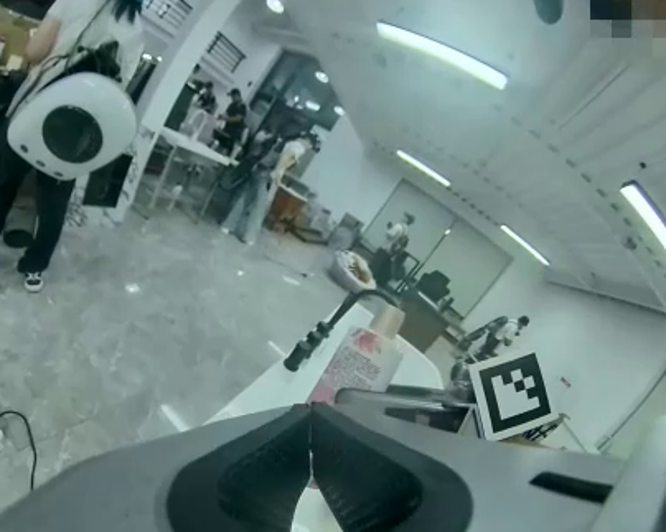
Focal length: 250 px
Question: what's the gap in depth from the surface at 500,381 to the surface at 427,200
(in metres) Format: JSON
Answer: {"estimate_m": 5.44}

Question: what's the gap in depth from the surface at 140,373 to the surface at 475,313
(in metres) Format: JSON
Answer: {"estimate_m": 4.51}

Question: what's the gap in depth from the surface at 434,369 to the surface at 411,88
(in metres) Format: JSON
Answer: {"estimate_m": 1.53}

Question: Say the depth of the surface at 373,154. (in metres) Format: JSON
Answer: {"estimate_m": 5.67}

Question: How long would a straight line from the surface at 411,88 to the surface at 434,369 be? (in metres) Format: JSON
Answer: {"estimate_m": 3.42}

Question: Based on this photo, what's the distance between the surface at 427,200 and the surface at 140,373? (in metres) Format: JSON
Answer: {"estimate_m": 5.98}

